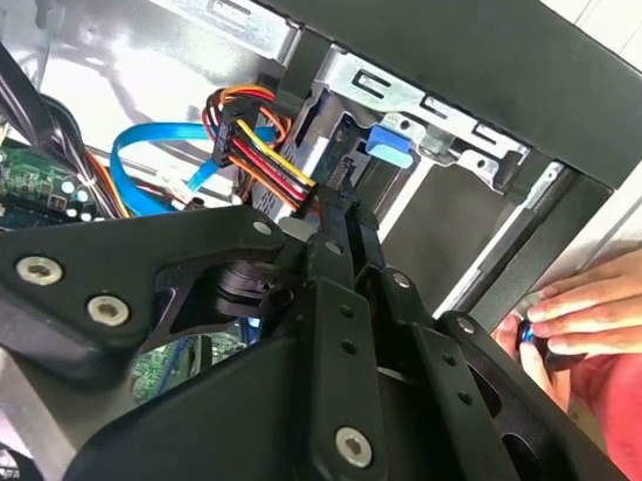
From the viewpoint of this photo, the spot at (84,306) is 0.066 m away.
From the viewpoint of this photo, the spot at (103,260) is 0.076 m away.
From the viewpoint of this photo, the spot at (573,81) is 0.150 m away.
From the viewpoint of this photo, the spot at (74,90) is 0.285 m away.
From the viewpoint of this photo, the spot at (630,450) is 0.604 m away.
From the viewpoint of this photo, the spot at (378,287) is 0.123 m away.
